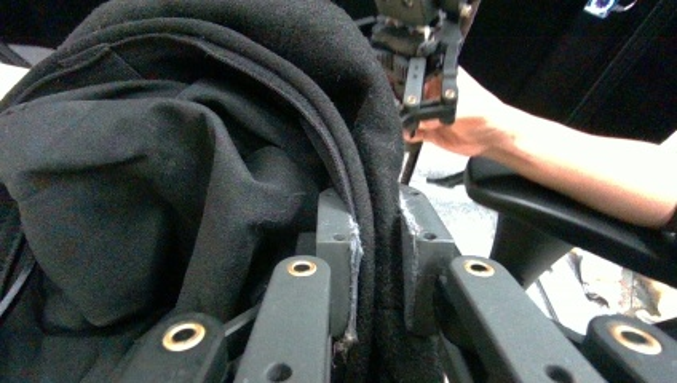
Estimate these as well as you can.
The z-distance from the camera to the hat at pixel 160,160 is 10 cm.
The z-distance from the camera to the spot at 217,292 is 9 cm.
The z-distance from the camera to the spot at 498,283 is 7 cm.
The z-distance from the camera to the spot at 122,209 is 10 cm.
The z-distance from the camera to the spot at 396,281 is 9 cm.
The z-distance from the camera to the spot at 313,91 is 9 cm.
